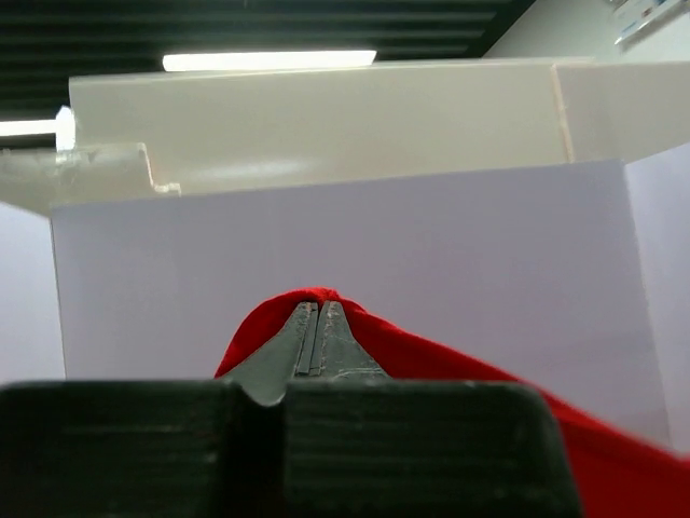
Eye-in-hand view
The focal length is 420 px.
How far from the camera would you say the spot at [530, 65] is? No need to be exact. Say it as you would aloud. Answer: Ninety-seven centimetres.
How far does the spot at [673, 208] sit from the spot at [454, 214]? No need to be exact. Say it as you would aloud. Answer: Forty-eight centimetres.
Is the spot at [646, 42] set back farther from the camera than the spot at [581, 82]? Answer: Yes.
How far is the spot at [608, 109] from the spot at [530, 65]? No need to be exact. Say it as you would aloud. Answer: Twenty-two centimetres.
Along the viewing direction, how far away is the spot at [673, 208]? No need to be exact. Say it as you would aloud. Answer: Ninety centimetres.
